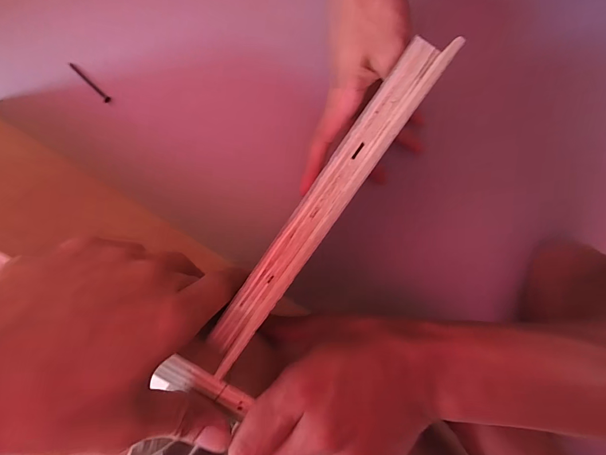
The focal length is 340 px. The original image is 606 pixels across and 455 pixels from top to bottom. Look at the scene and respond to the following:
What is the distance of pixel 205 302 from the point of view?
185 millimetres

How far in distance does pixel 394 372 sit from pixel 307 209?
0.358ft

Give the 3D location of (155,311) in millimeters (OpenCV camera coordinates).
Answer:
(-69, 39, 158)

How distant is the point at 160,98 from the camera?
34.7 centimetres

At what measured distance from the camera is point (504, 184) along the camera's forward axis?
1.576 ft

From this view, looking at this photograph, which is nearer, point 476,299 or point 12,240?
point 12,240

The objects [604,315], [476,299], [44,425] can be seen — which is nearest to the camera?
[44,425]

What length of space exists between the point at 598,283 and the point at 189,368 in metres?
0.354

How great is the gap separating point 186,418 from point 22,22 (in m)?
0.378

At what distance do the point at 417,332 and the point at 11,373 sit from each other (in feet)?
0.647

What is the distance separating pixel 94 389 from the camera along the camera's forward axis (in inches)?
5.48

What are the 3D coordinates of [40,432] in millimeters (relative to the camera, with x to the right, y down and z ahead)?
(-101, 79, 129)

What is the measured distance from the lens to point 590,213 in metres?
0.355

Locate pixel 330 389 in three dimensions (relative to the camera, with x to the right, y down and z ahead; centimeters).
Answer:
(1.5, 9.0, 18.7)

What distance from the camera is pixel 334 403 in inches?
7.27

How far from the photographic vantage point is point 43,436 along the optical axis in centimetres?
13.0

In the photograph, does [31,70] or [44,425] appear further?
[31,70]

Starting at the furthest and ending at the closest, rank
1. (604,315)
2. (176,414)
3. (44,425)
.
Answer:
1. (604,315)
2. (176,414)
3. (44,425)

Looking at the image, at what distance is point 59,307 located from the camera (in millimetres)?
140

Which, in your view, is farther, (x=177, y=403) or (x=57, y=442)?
(x=177, y=403)

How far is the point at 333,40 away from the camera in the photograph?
0.263m

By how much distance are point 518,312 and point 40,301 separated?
44.0 cm
